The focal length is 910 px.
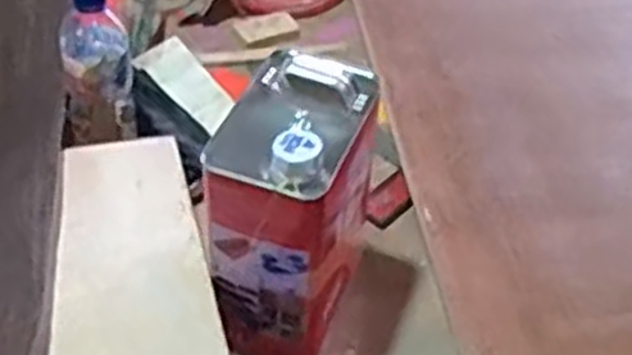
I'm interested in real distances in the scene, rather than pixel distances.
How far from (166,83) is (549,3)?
582 mm

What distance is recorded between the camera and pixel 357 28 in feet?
4.11

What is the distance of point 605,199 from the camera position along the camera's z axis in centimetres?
100.6

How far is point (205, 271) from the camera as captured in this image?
32.47 inches

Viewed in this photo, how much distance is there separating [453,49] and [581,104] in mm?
191

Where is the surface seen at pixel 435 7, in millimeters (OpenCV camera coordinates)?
(171, -244, 1302)

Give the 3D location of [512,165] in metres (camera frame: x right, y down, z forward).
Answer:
(0.228, -0.014, 1.042)

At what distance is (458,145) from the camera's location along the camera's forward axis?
3.477ft

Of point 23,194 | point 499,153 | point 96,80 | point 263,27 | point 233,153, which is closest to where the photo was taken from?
point 233,153

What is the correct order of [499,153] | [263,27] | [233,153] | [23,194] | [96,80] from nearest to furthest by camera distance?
[233,153]
[23,194]
[96,80]
[499,153]
[263,27]

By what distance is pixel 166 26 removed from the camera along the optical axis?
49.06 inches

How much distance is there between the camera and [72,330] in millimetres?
760

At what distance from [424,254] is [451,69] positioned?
32.3 centimetres

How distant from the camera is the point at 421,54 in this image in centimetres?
119.8

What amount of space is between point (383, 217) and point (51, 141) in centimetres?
35.2

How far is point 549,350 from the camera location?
0.85 m

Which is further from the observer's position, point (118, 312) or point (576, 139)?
point (576, 139)

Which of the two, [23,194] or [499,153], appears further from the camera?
[499,153]

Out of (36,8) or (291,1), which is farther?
(291,1)

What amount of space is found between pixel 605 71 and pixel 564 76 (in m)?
0.06

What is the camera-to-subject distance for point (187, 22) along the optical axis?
49.48 inches

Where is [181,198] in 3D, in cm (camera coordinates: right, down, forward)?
(-12.9, 2.0, 88.7)

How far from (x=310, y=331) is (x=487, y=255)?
0.750 feet
